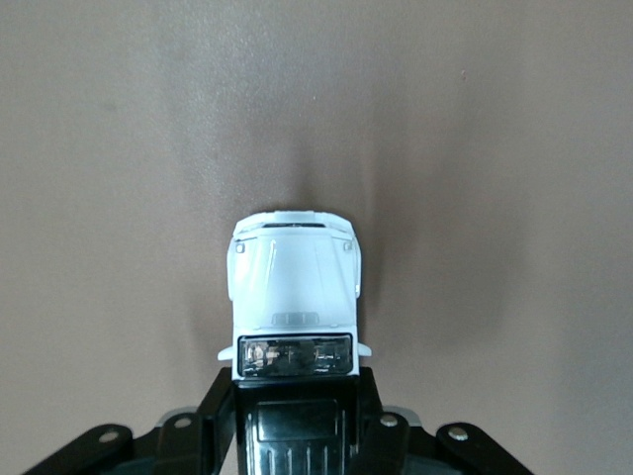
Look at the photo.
Can you see whether the point at x=529, y=238 or the point at x=248, y=392 is farther from the camera? Format: JSON -> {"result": "point at x=529, y=238"}
Could you estimate how far the point at x=584, y=156 is from the camera in inches? Format: JSON -> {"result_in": 6.2}
Check whether the distance from the camera to the point at x=532, y=117 exceeds 2.4 in. Format: JSON -> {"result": true}
how far is it the point at x=529, y=238 to the point at x=66, y=80
(in inches) Format: JSON -> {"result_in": 7.9}
